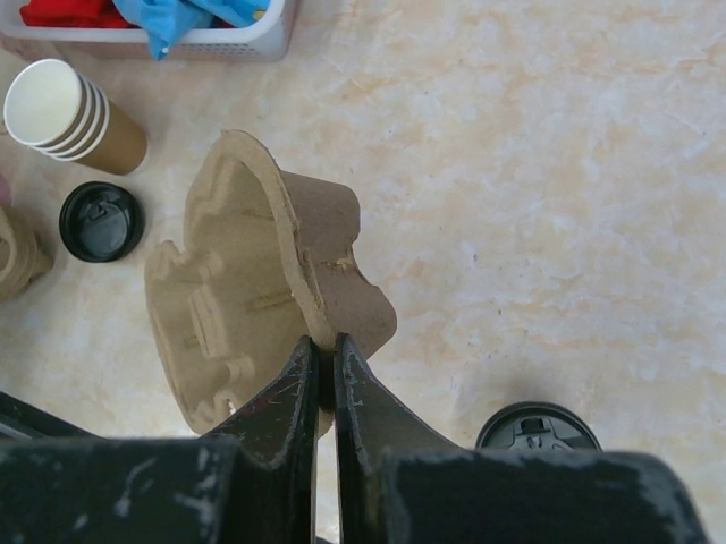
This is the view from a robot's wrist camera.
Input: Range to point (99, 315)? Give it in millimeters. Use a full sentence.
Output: Point (99, 315) lies at roughly 558 mm from the camera.
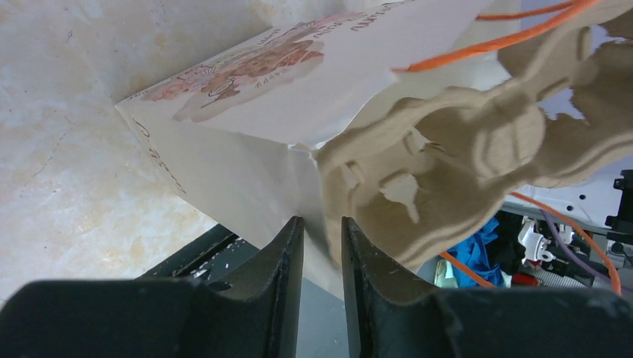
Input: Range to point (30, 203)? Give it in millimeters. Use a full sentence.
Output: Point (30, 203) lies at roughly 270 mm from the camera.
